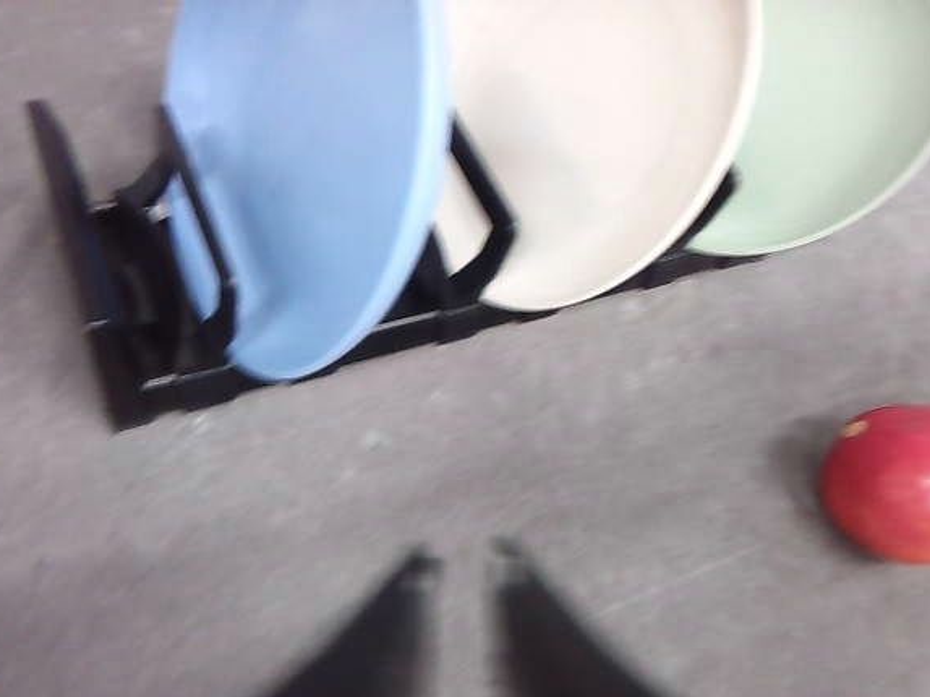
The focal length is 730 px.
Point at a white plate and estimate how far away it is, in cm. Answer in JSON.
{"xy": [603, 109], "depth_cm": 36.6}
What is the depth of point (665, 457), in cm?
39.1
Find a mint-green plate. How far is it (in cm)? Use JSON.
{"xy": [859, 96], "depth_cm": 41.4}
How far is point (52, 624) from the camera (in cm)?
28.3
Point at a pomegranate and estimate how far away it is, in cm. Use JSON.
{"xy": [891, 469], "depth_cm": 35.9}
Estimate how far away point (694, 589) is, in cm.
35.6
